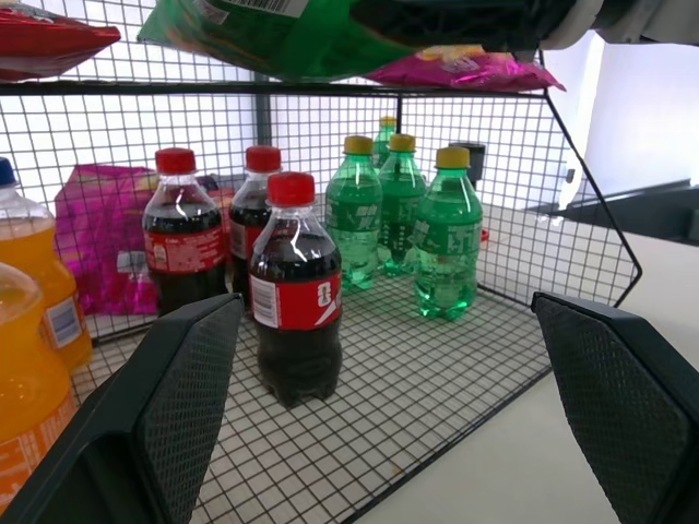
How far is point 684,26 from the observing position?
18.2cm

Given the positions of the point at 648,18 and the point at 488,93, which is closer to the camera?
the point at 648,18

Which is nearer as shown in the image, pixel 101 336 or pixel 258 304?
pixel 258 304

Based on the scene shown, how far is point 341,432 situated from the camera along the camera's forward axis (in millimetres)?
276

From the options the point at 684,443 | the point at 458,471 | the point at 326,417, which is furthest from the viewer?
the point at 326,417

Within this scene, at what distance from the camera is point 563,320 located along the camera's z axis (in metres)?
0.09

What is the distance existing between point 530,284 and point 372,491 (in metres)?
0.34

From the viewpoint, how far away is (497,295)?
460 mm

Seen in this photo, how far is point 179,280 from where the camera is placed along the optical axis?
0.33 meters

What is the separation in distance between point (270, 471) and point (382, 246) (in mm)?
289

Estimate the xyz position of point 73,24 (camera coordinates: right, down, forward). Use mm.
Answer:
(-93, -82, 143)

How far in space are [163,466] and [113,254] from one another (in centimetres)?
40.2

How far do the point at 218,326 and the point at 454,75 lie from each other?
270 millimetres

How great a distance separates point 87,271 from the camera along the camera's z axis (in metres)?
0.40

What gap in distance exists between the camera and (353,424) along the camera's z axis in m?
0.28

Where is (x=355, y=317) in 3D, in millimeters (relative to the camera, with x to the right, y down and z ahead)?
(7, 49, 412)

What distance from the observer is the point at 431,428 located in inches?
10.99

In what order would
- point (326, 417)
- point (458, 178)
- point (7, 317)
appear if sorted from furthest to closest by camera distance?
point (458, 178) > point (326, 417) > point (7, 317)

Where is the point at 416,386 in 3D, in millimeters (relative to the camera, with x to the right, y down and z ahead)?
(51, 90, 320)

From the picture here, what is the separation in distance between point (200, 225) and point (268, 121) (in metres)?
0.68

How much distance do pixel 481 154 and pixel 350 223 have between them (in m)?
0.41

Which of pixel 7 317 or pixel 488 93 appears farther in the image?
pixel 488 93

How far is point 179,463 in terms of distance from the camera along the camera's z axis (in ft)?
0.22
